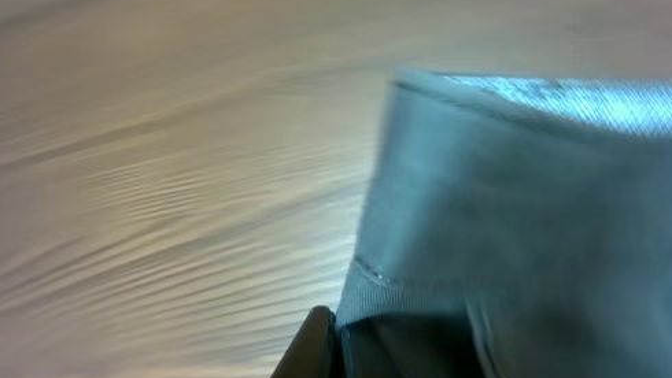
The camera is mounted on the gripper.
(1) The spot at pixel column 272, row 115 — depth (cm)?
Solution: 37.5
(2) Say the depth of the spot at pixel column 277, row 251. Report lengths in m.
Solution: 0.353
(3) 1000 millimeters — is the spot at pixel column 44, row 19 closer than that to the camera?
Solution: Yes.
